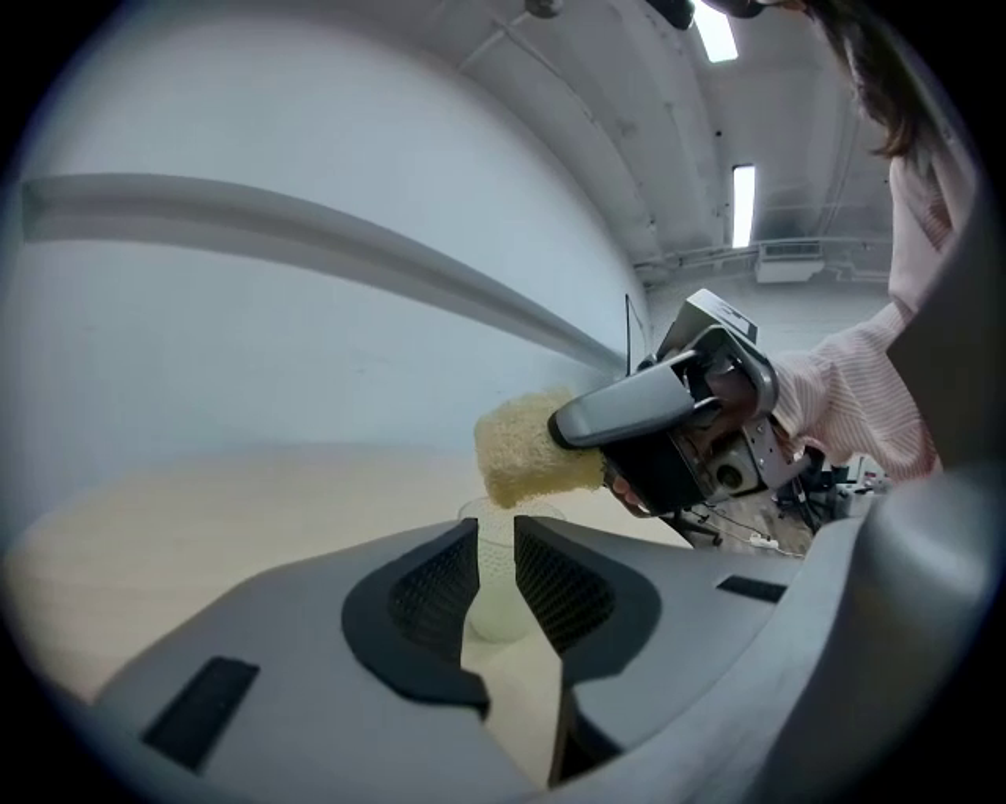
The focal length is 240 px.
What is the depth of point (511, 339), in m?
1.254
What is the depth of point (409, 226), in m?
0.668
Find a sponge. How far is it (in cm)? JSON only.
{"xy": [522, 465], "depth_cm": 12.6}
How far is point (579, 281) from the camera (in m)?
1.503
